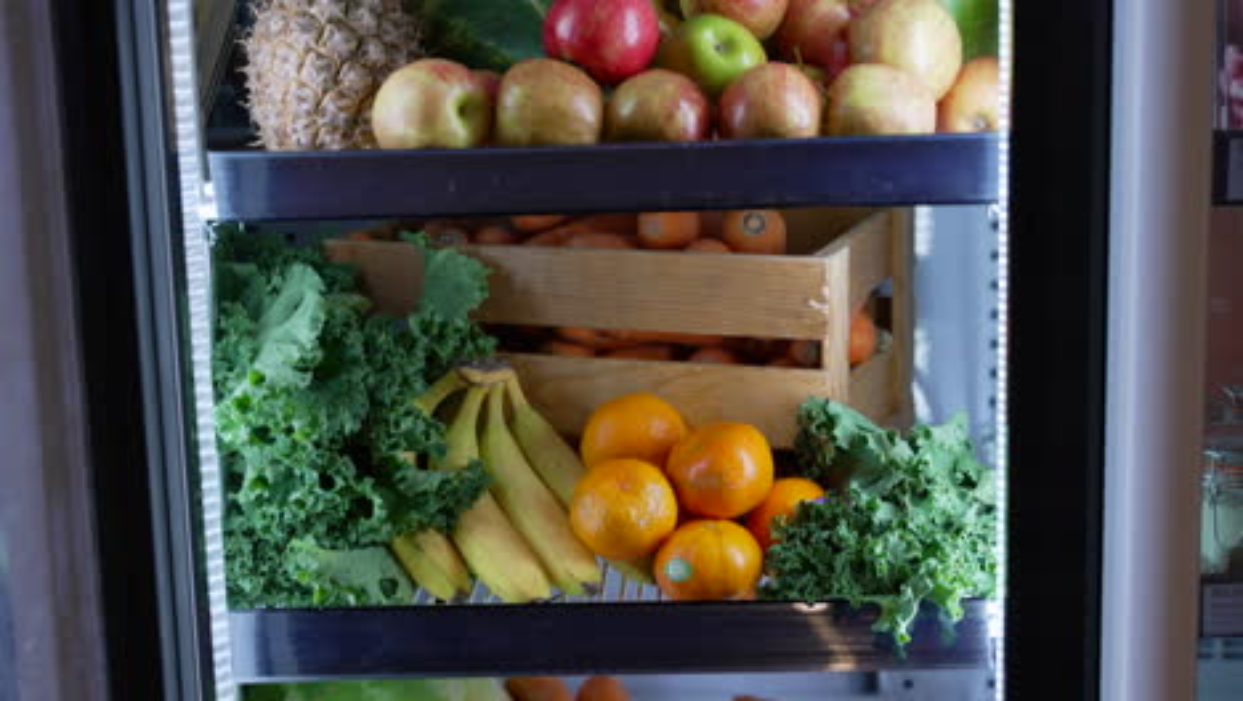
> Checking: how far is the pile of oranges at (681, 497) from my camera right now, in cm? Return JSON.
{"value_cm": 128.9}
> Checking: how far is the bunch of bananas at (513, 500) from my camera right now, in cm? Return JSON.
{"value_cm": 134.7}
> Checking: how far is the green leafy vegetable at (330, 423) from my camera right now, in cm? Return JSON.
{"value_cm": 126.9}
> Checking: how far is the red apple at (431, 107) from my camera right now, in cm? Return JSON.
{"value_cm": 120.8}
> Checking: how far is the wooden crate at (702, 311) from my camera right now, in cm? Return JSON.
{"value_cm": 133.2}
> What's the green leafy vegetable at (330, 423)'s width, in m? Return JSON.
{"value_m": 0.219}
